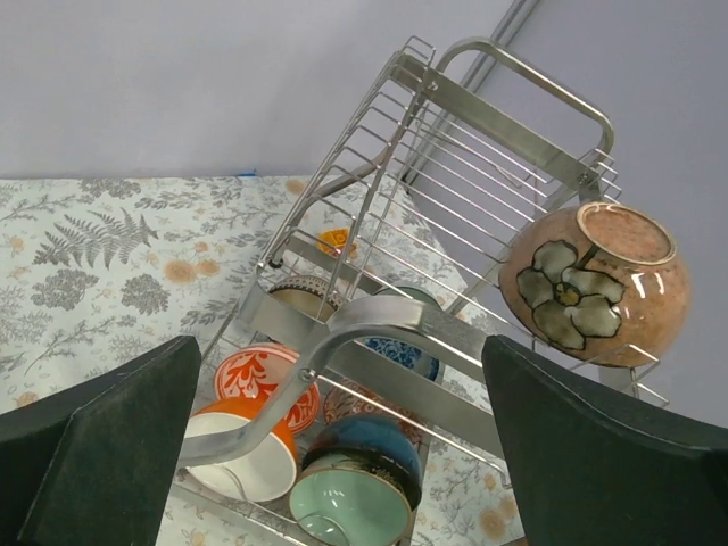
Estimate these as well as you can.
From the camera, how far is the surface at (x=460, y=521)? (in cm) Round it. Don't use digits. Answer: Sixty-two centimetres
What's the z-distance of the surface at (x=516, y=114) from the camera? (in cm) Round it. Don't use digits. Answer: Eighty-six centimetres
Is the surface at (x=120, y=23) nearer the camera than the surface at (x=513, y=223), or is it the reverse? Answer: The surface at (x=120, y=23)
Which has the larger depth value, the surface at (x=152, y=374) or the surface at (x=677, y=160)? Answer: The surface at (x=677, y=160)
What's the z-distance of the surface at (x=241, y=223) from the camera? (in cm) Round it. Don't use digits. Answer: Seventy-six centimetres
